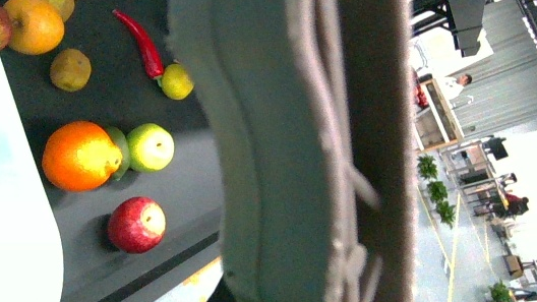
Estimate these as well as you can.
Query: need width of the orange fruit located at 81,157
Result: About 3.6 inches.
